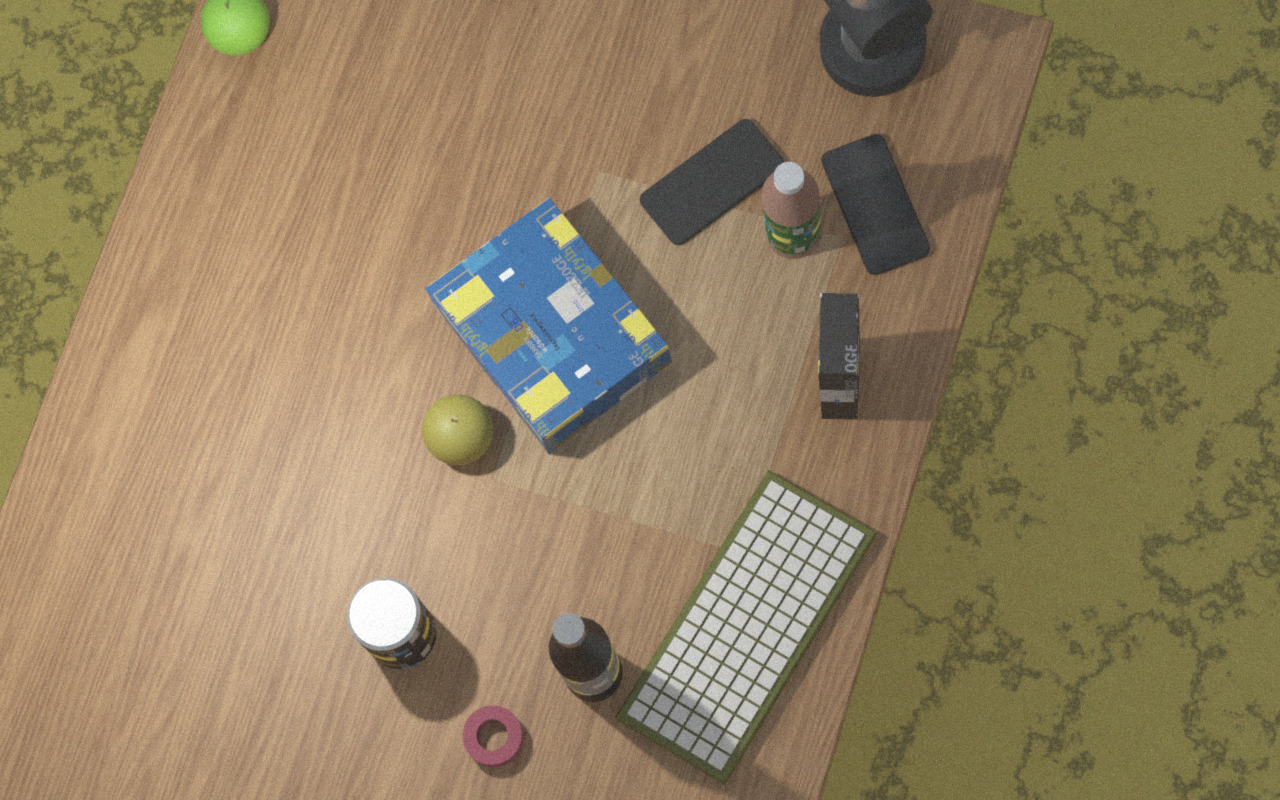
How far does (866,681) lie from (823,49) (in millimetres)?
949

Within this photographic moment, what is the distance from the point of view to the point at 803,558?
2724 mm

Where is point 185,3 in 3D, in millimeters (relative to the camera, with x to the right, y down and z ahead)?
(-648, -565, 3803)

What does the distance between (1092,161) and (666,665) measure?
1.24 metres

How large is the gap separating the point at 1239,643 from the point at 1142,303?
47.2cm

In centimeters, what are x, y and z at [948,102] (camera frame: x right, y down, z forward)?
(33.2, -32.0, 286.7)

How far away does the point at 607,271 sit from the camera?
2.78 meters

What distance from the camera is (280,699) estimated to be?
274.8cm

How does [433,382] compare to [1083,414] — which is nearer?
[433,382]

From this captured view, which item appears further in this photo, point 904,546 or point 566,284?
point 904,546

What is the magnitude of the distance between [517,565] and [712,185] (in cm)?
45.9

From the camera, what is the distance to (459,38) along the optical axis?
115.66 inches

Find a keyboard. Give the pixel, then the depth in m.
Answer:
[746, 627], 2.709 m

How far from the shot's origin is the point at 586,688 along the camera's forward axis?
8.671 ft

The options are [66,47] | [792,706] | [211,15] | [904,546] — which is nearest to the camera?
[792,706]

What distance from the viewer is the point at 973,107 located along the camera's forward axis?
2863mm

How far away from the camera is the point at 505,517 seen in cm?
278.1

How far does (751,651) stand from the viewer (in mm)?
2705
